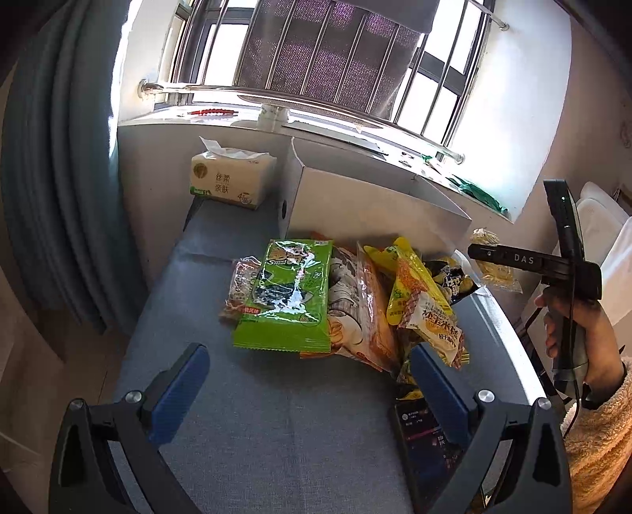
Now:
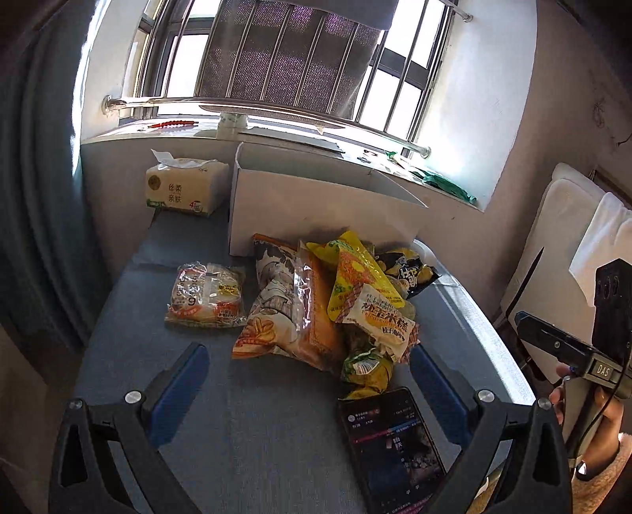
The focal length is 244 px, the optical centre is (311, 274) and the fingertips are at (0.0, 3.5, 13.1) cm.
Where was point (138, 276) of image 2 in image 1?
[187, 266]
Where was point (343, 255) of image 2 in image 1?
[401, 262]
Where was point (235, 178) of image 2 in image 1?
[295, 174]
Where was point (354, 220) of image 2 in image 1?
[406, 226]
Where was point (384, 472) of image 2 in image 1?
[429, 468]
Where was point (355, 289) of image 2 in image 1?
[413, 296]
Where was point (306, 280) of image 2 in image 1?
[367, 284]
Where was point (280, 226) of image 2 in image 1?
[336, 227]
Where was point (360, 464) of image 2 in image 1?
[410, 459]
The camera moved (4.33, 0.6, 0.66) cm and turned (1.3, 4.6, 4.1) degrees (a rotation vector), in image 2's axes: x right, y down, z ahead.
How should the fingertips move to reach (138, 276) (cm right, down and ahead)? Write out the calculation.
Match in image 1: (187, 266)
Lens distortion: too large to triangulate
Estimated depth ≈ 23.7 cm
Right of the camera ≈ -20.5 cm
Down from the camera ≈ 0.2 cm
Offset = (right, down, depth) - fingertips = (-20.5, 0.2, 23.7) - (0.0, 3.5, 13.1) = (-20.5, -3.3, 10.6) cm
Between the fingers? no
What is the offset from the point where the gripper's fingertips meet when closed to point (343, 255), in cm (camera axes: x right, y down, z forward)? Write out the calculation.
Match in image 1: (401, 262)
Lens distortion: too large to triangulate
Estimated depth ≈ 25.2 cm
Right of the camera = (x - centre x) * depth / focal length = (343 - 311) * 25.2 / 244 = 3.3 cm
Down from the camera = (y - centre y) * depth / focal length = (255 - 274) * 25.2 / 244 = -2.0 cm
Offset = (right, down, depth) - fingertips = (3.3, -2.0, 25.2) - (0.0, 3.5, 13.1) = (3.3, -5.5, 12.1) cm
Between the fingers? no
